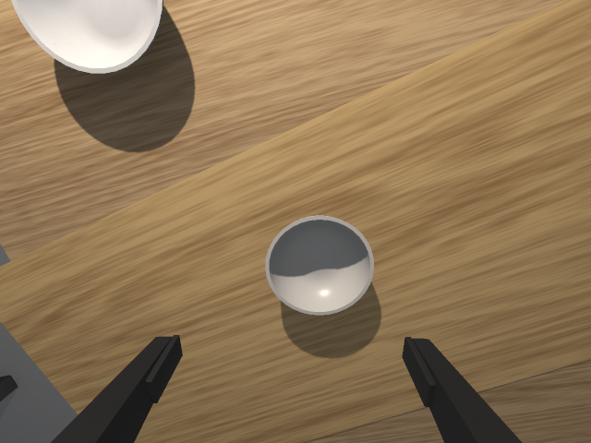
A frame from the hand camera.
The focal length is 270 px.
> How far is the bowl at (319, 265) away from the surface at (386, 29), in m? A rough figure will do. Leave out the unit.
0.19
> Taking the surface at (342, 70) as the closer one, how much farther is the surface at (322, 358), in m? A rough figure will do. Leave out the unit.
0.07
> Depth to the bowl at (319, 265), please. [m] A rough figure will do. Leave out the unit.
0.24
> How far is the surface at (174, 318) from me, looking through this camera, in m? A rough figure will do. Leave out the unit.
0.27
